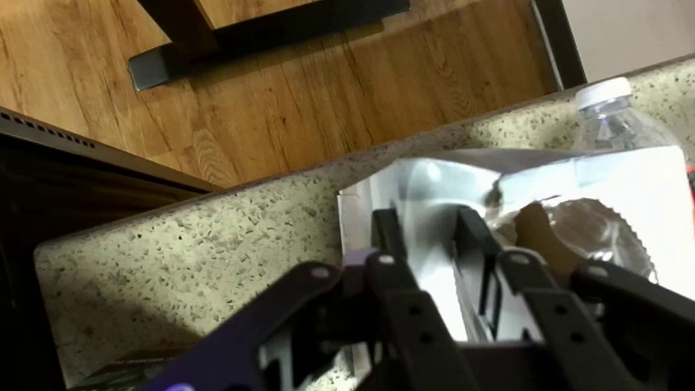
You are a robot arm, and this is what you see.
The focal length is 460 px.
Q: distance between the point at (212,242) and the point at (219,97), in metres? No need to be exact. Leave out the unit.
0.92
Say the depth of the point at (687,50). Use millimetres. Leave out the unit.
798
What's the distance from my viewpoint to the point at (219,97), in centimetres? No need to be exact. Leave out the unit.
113
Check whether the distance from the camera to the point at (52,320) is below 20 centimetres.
no
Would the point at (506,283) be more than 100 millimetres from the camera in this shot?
yes
